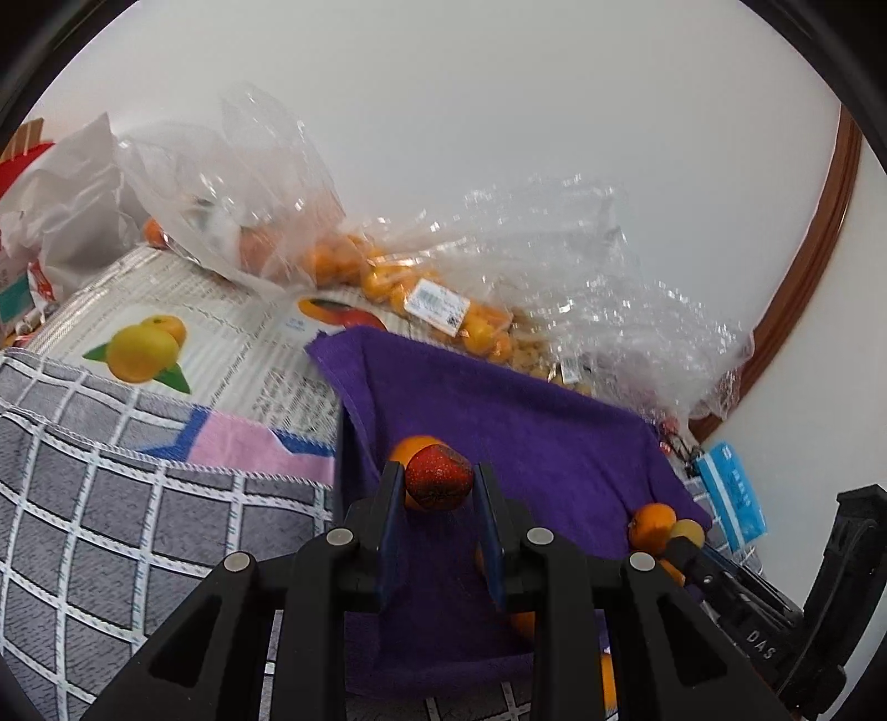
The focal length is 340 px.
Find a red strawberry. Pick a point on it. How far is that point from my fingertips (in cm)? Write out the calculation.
Where the fingertips would meet: at (437, 474), depth: about 13.1 cm
Red strawberry: at (438, 476), depth: about 11.4 cm
Ahead = object depth - fingertip depth = 11.4 - 13.1 = -1.7 cm
Right of the fingertips: about 0.1 cm
Down from the fingertips: about -0.3 cm
Distance = sqrt(ahead^2 + right^2 + down^2) = sqrt((-1.7)^2 + 0.1^2 + (-0.3)^2) = 1.7 cm
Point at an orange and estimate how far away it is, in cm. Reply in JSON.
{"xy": [651, 524], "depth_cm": 20.9}
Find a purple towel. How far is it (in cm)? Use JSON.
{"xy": [583, 461], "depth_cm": 28.0}
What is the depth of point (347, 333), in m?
0.207
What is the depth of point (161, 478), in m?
0.118
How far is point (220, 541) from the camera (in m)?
0.116
